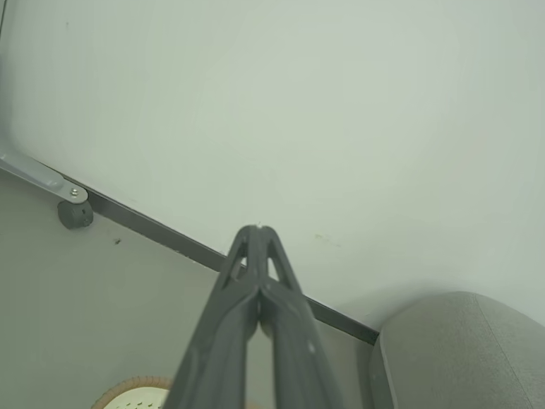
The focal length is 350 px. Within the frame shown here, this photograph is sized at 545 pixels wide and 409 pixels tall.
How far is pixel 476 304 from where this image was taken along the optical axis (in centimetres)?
66.5

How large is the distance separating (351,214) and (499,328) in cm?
32.9

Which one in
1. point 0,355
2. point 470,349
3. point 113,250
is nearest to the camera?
point 0,355

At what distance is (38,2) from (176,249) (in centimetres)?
50.2

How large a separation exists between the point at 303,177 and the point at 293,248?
0.566 ft

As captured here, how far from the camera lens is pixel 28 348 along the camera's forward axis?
46.5 centimetres

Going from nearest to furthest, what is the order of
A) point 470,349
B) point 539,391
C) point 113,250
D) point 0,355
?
point 0,355
point 539,391
point 470,349
point 113,250

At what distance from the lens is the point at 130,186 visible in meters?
0.680

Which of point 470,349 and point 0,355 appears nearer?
point 0,355

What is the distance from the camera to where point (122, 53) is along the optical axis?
1.785 ft

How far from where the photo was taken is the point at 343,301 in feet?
2.713

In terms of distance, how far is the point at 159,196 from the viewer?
2.263 feet

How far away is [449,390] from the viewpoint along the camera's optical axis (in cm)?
57.5

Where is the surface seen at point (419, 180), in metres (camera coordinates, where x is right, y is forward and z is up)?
(0.267, 0.640, 0.043)

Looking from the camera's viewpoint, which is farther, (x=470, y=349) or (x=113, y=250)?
(x=113, y=250)

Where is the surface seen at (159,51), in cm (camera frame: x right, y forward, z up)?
(-17.8, 54.1, 24.1)

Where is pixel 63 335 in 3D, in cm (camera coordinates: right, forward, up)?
(-32.9, 50.7, -20.6)

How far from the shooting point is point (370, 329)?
0.873m

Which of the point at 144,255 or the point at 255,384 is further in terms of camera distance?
the point at 144,255

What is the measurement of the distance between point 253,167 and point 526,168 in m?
0.479

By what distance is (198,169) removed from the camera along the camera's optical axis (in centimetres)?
65.1

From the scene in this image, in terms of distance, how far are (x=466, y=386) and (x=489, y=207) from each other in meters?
0.325

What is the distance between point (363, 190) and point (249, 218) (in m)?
0.230
